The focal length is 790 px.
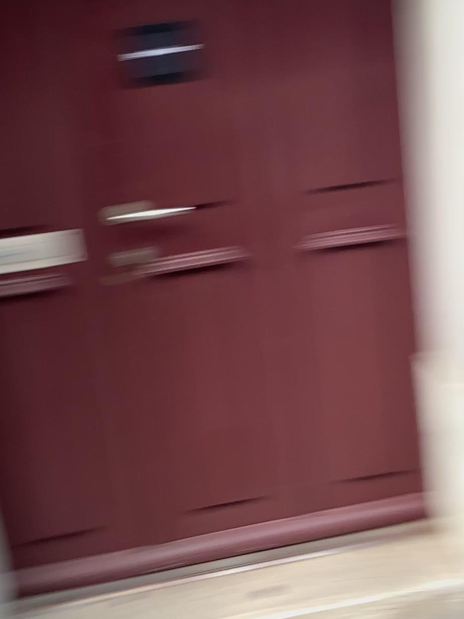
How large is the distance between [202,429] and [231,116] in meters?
0.82

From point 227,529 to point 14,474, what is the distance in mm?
582

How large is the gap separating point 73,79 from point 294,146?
549 millimetres

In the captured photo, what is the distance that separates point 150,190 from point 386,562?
3.67 feet

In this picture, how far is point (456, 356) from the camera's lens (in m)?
1.88

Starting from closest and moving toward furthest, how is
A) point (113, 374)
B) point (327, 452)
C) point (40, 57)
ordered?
point (40, 57)
point (113, 374)
point (327, 452)

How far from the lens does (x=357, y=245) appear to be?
79.1 inches

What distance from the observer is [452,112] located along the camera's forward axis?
5.69 ft

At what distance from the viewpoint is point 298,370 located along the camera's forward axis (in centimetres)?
209

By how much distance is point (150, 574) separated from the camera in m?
2.16

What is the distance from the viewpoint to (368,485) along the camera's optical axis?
222 cm

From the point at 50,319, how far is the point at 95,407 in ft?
0.85

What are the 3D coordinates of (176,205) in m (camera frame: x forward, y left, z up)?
(1.93, 0.14, 0.26)

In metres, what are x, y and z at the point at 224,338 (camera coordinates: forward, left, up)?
(2.04, 0.02, -0.07)

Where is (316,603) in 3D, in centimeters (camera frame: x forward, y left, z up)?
(200, -21, -72)

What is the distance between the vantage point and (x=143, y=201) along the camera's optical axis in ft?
6.28

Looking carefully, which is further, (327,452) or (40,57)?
(327,452)

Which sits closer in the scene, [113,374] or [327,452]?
[113,374]

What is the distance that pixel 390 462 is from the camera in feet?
7.24

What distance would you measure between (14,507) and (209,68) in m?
1.21

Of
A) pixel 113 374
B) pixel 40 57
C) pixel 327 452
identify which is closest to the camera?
pixel 40 57

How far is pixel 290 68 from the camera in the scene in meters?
1.86
